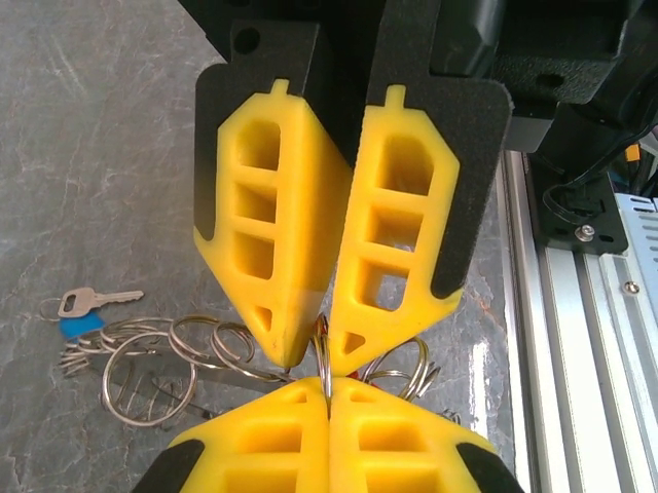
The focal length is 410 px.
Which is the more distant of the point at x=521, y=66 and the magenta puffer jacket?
No magenta puffer jacket visible
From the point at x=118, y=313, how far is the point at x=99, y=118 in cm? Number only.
21.6
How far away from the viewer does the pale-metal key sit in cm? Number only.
27.7
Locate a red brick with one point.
Not found
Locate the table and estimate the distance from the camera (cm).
x=103, y=154, 35.8 centimetres
